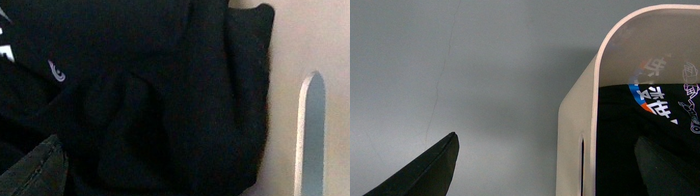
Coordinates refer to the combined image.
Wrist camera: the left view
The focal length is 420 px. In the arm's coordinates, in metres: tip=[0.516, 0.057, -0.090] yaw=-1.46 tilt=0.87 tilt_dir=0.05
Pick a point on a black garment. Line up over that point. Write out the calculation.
Black garment: pixel (116, 95)
Going straight down, the gripper lands at: (186, 169)
Gap right in the image ≈ -0.043 m
Gap up in the image ≈ 0.050 m
Image right, in the arm's axes = (cos(yaw), sin(yaw)) = (cos(-1.46), sin(-1.46)) = (0.111, -0.994)
Image up, in the arm's axes = (-sin(yaw), cos(yaw)) = (0.994, 0.111)
Move = gap right × image right + gap up × image up = -0.043 × (0.111, -0.994) + 0.050 × (0.994, 0.111) = (0.045, 0.048) m
Target = tip + move = (0.516, 0.057) + (0.045, 0.048) = (0.561, 0.105) m
Distance to move = √(0.045² + 0.048²) = 0.066 m
Already lined up (within 0.02 m)? 0.066 ≥ 0.02, so no
